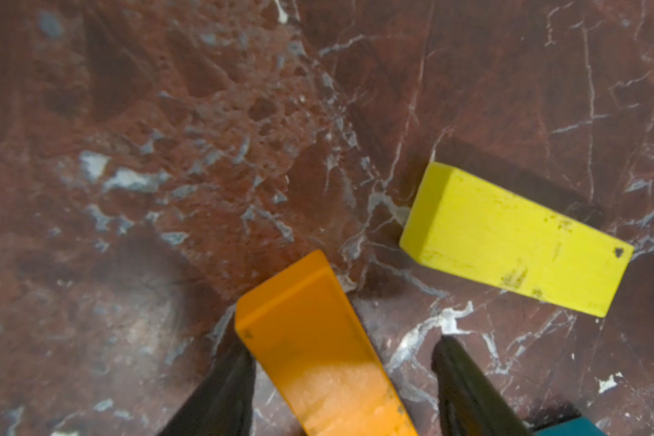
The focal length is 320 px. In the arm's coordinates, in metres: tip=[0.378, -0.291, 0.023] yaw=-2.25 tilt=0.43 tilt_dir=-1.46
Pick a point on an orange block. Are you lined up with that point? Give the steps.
Orange block: at (326, 362)
Going straight down, the gripper lands at: (345, 353)
Gap right in the picture ≈ -0.007 m
Gap up in the picture ≈ 0.004 m
Picture right, in the arm's axes = (cos(yaw), sin(yaw)) = (cos(-2.25), sin(-2.25)) = (-0.628, -0.778)
Picture up, in the arm's axes = (-sin(yaw), cos(yaw)) = (0.778, -0.628)
Move = gap right · picture right + gap up · picture up = -0.007 · (-0.628, -0.778) + 0.004 · (0.778, -0.628) = (0.008, 0.003) m
New position = tip + move = (0.378, -0.291) + (0.008, 0.003) = (0.386, -0.288) m
Distance to move = √(0.008² + 0.003²) = 0.009 m
Lined up (within 0.02 m)? 0.009 < 0.02, so yes
